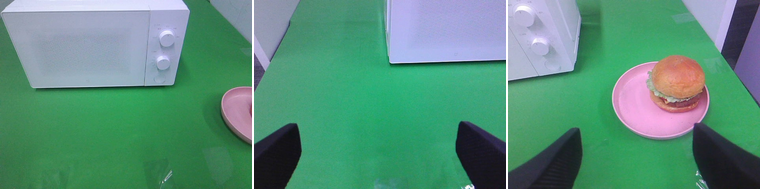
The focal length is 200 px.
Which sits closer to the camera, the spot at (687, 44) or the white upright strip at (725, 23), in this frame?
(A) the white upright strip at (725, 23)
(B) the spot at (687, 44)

(A) the white upright strip at (725, 23)

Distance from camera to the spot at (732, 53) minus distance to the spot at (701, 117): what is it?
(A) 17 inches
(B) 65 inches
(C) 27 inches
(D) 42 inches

(D) 42 inches

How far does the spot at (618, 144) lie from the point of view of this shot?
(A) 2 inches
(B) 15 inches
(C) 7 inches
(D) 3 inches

(B) 15 inches

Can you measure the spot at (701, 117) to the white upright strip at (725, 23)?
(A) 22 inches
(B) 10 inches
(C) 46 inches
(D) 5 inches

(B) 10 inches

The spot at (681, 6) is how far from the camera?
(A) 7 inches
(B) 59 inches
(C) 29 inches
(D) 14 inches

(C) 29 inches

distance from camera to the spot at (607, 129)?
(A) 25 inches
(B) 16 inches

(B) 16 inches

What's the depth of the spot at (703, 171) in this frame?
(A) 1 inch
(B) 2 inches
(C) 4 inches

(C) 4 inches

